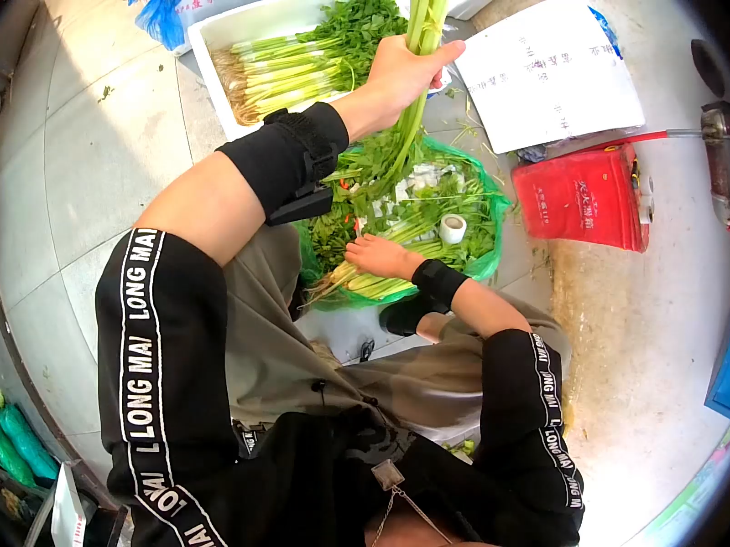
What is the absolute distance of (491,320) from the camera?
370 mm

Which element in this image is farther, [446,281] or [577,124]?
[577,124]

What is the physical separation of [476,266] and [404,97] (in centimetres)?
56.6

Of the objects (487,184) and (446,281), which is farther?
(487,184)

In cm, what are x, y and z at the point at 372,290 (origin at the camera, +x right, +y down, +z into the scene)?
(1.8, 4.0, 65.4)

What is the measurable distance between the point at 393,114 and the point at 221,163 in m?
0.157

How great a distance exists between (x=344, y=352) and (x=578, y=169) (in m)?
0.973

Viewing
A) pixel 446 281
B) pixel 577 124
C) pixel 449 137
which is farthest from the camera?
pixel 449 137

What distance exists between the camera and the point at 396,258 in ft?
1.751

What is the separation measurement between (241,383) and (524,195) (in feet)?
3.631

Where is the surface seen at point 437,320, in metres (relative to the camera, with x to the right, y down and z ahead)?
(0.177, 0.114, 0.662)

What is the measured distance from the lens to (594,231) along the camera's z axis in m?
0.679

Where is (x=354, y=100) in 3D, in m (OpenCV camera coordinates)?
(-0.006, -0.145, 0.202)

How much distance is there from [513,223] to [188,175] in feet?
3.631

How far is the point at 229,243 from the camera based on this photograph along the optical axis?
0.589ft

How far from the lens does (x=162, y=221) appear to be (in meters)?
0.137

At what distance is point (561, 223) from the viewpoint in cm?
82.5

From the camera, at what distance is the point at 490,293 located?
40.0 cm

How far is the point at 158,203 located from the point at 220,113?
470 millimetres

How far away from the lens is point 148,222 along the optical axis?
0.135m

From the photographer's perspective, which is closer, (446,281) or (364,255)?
(446,281)

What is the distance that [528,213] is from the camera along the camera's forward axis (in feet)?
3.150

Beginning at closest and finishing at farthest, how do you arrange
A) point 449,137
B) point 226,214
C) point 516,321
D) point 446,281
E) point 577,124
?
point 226,214 → point 516,321 → point 446,281 → point 577,124 → point 449,137
